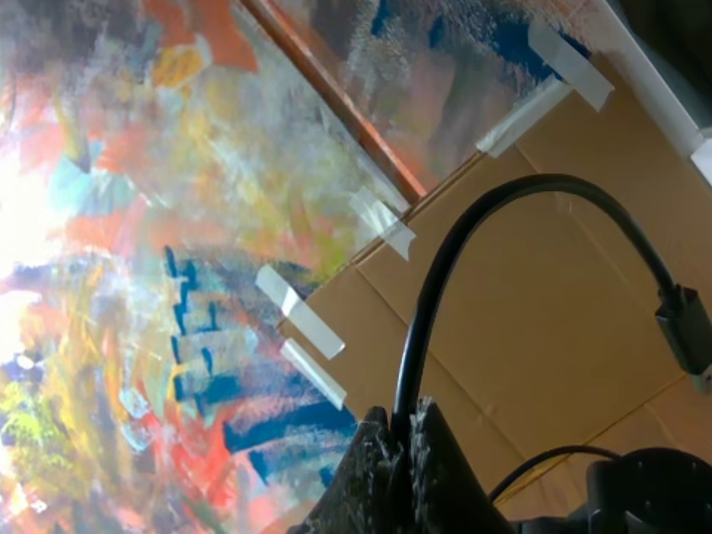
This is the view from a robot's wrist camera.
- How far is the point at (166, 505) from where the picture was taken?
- 110.5cm.
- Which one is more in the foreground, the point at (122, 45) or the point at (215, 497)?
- The point at (122, 45).
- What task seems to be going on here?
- The gripper seems to be handling a cable, perhaps to plug it in or unplug it.
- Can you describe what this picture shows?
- A black gripper is in front of a piece of brown cardboard taped beside brightly painted surfaces, with a black cable arching up from between its fingers to a connector on the right.
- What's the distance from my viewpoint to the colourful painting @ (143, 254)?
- 100.5cm.
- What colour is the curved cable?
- The curved cable is black.
